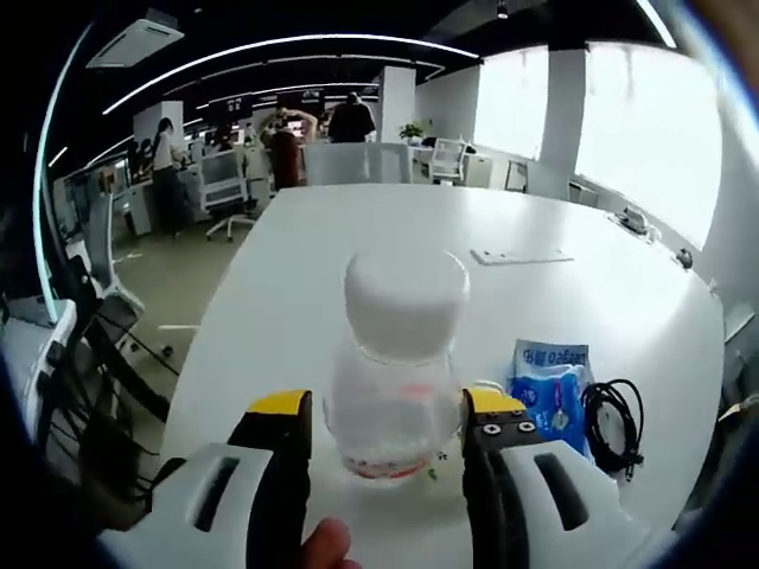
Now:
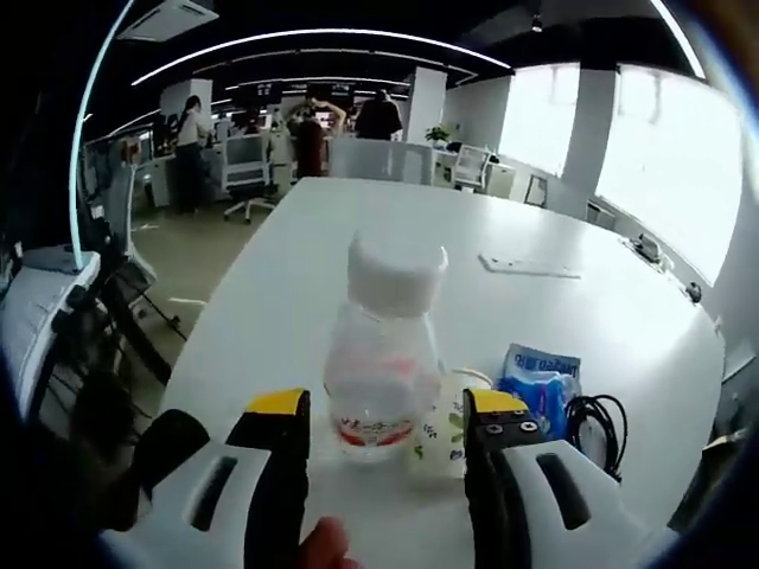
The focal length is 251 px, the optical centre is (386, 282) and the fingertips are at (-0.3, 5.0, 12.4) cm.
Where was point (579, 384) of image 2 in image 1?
[590, 372]
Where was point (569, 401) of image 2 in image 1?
[584, 390]
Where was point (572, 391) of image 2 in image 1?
[585, 380]
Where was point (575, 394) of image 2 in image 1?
[588, 382]
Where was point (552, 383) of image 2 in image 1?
[566, 377]
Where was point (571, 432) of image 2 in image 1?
[589, 420]
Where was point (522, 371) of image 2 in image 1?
[532, 368]
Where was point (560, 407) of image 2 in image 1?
[576, 398]
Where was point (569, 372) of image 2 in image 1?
[580, 362]
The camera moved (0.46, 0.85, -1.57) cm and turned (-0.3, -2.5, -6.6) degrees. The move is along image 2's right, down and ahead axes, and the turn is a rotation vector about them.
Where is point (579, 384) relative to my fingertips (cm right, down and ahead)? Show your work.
Same point in image 1: (590, 372)
Lens distortion: too large to triangulate
Depth ~ 20.6 cm
Right of the camera ~ 22.0 cm
Down from the camera ~ 11.7 cm
Offset = (right, down, depth) - fingertips = (22.0, 11.7, 20.6) - (-0.3, 5.0, 12.4) = (22.3, 6.7, 8.2) cm
Between the fingers? no
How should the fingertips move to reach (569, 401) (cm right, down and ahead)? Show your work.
Same point in image 1: (584, 390)
Lens distortion: too large to triangulate
Depth ~ 18.3 cm
Right of the camera ~ 18.6 cm
Down from the camera ~ 12.1 cm
Offset = (right, down, depth) - fingertips = (18.6, 12.1, 18.3) - (-0.3, 5.0, 12.4) = (18.9, 7.1, 5.9) cm
Between the fingers? no
